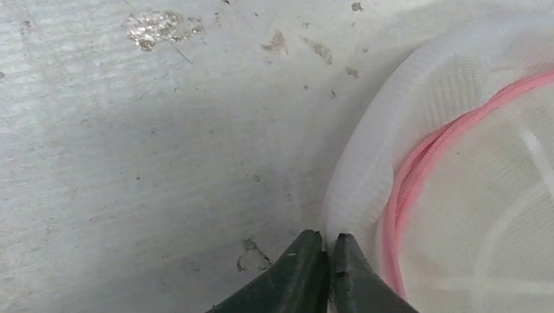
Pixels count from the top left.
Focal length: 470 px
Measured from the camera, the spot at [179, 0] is 151 mm away.
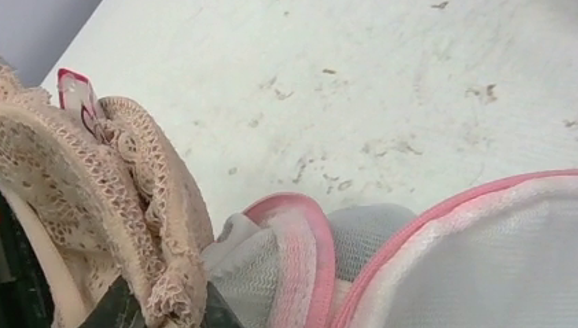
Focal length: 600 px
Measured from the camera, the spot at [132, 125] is 131 mm away.
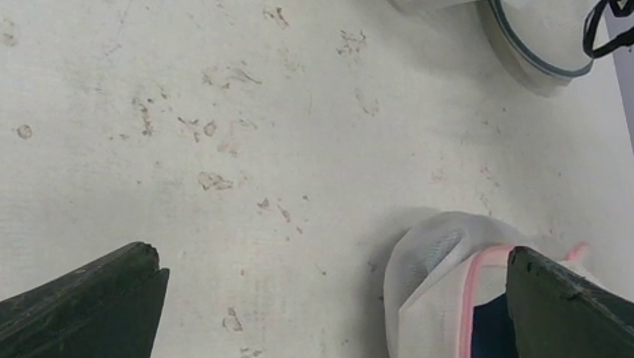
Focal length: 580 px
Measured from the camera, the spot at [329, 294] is 369 mm away.
